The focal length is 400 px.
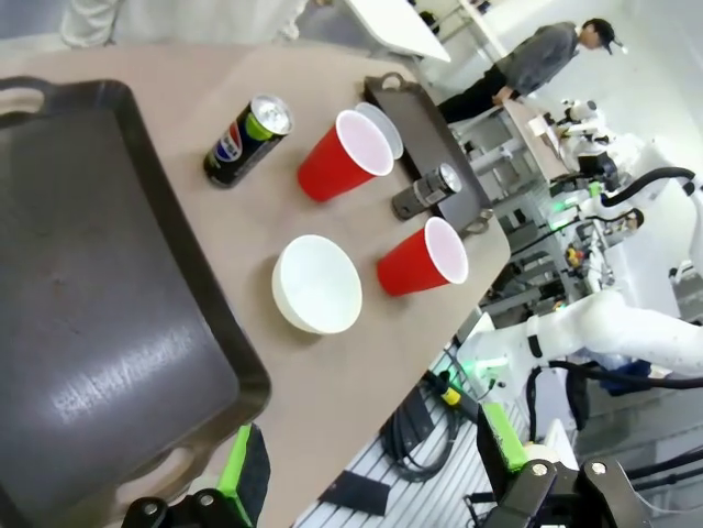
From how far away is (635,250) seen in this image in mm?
2600

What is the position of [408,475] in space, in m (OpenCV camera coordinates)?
(0.130, 0.404, 0.717)

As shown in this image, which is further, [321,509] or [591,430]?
[591,430]

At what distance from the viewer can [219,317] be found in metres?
0.380

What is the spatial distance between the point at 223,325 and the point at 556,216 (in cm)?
309.4

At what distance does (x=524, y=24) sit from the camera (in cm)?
305.8

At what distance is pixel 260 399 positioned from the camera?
0.370 metres

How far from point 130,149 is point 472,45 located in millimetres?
3879

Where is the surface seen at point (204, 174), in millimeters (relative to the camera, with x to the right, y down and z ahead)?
(-165, -117, 447)

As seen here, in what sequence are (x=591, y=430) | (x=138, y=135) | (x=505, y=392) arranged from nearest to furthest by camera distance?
(x=138, y=135)
(x=505, y=392)
(x=591, y=430)

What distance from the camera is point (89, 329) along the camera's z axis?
29.6 centimetres

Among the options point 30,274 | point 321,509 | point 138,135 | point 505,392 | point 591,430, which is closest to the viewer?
point 30,274

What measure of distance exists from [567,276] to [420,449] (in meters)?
2.645

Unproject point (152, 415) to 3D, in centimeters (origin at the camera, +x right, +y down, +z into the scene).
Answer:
(-17.1, 12.8, 31.5)

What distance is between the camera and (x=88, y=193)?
1.072ft

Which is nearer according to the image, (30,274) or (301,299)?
(30,274)

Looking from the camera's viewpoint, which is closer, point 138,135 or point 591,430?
point 138,135

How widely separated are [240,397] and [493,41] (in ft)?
12.797

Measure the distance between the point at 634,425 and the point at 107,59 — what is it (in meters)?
5.161

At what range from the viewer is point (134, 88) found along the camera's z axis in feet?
1.313

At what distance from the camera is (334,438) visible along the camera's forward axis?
1.471 ft

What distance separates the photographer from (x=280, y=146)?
0.553 meters

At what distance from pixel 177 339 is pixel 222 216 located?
0.527 ft
